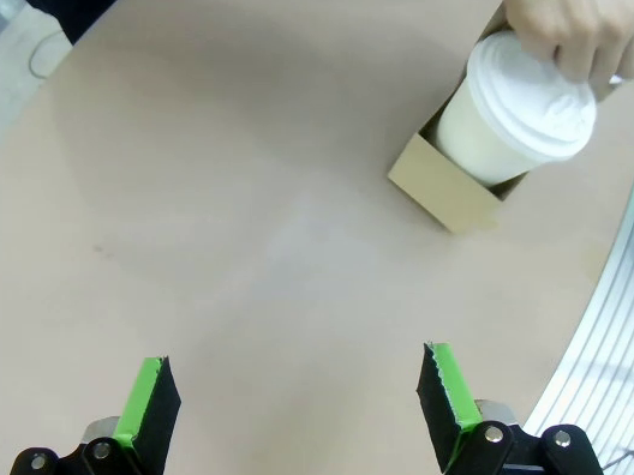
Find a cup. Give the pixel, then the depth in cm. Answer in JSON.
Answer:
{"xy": [513, 112], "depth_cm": 22.5}

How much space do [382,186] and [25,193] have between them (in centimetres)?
34.8

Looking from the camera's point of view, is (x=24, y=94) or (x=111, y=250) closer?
(x=111, y=250)

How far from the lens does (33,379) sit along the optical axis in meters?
0.34

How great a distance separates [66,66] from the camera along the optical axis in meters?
0.38

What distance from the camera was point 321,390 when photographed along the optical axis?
36.6cm

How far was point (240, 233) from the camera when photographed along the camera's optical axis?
37.8 cm

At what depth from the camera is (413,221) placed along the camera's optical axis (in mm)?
397

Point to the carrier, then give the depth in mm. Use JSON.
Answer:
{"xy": [443, 184], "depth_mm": 346}

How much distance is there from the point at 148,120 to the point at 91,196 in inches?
3.53

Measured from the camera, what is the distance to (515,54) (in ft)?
0.75

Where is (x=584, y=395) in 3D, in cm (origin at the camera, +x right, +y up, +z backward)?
(40.3, -23.1, -53.6)

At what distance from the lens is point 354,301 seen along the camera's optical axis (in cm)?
38.0

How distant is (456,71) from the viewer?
42.7 cm

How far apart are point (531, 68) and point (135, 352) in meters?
0.38

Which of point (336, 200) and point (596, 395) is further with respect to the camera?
point (596, 395)

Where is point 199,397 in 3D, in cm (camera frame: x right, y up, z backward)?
(-10.1, -14.0, -35.4)

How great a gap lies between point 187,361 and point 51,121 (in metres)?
0.28
